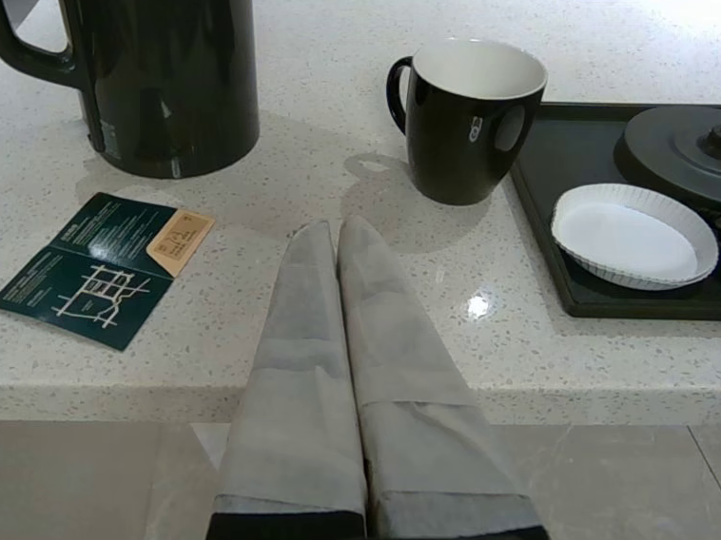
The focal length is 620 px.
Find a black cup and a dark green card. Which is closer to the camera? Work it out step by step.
Black cup: at (477, 81), depth: about 45.3 cm
Dark green card: at (97, 279), depth: about 40.5 cm
Compare the depths: 40.5 < 45.3
Closer: dark green card
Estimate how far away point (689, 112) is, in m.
0.517
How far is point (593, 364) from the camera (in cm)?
36.0
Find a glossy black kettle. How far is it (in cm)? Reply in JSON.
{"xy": [156, 60], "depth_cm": 42.8}
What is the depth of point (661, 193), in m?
0.462
